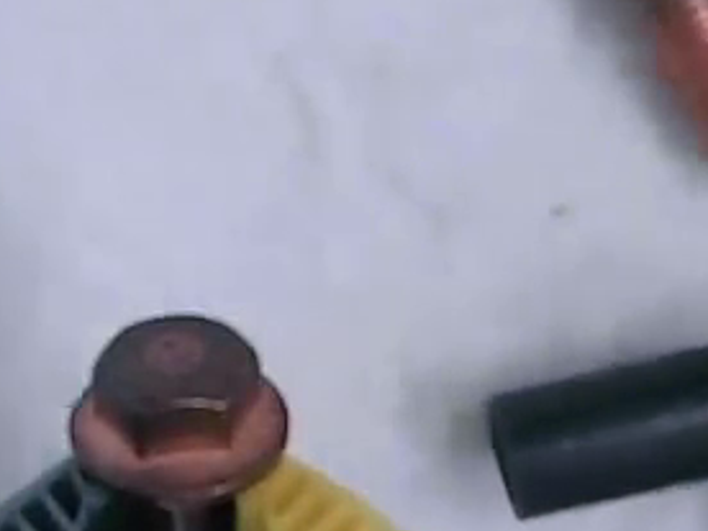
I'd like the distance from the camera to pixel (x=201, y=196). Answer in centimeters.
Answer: The camera is separated from pixel (x=201, y=196) by 14.8 centimeters.
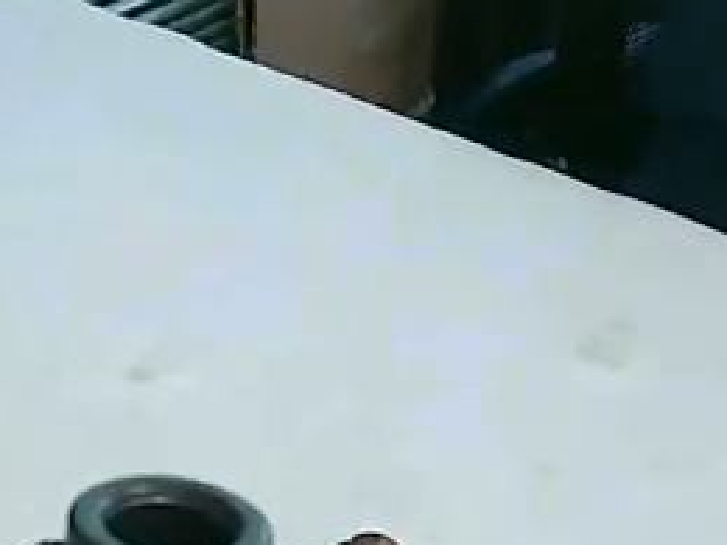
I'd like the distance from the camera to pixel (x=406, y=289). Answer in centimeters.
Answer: The camera is separated from pixel (x=406, y=289) by 43.9 centimeters.
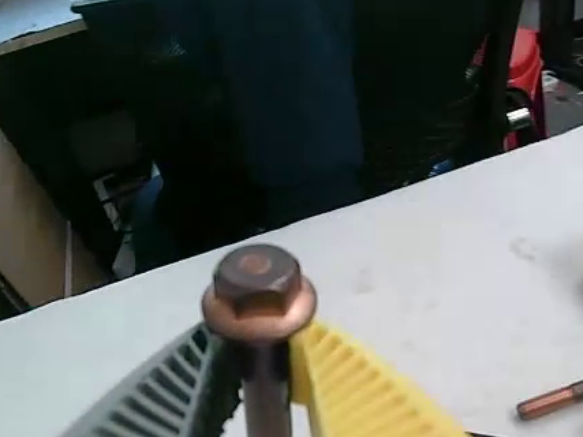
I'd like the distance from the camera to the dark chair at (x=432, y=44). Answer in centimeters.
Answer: The camera is separated from the dark chair at (x=432, y=44) by 68.3 centimeters.
